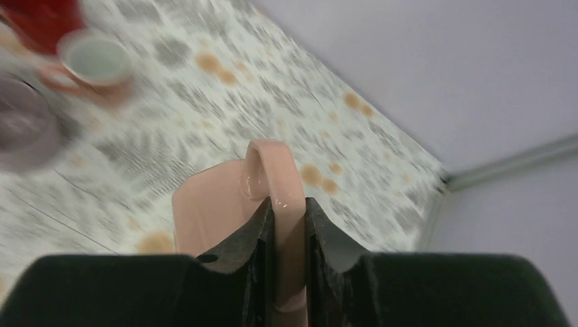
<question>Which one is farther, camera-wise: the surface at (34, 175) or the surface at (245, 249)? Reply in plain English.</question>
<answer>The surface at (34, 175).</answer>
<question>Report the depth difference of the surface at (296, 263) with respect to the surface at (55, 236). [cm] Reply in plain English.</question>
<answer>Just about -23.9 cm.</answer>
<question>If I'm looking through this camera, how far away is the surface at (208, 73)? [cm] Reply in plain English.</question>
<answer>Around 50.2 cm.</answer>
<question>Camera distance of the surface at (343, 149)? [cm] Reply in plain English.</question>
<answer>56.1 cm.</answer>
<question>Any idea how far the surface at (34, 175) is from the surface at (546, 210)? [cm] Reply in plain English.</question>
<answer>The distance is about 73.2 cm.</answer>
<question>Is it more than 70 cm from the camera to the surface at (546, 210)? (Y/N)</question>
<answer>N</answer>
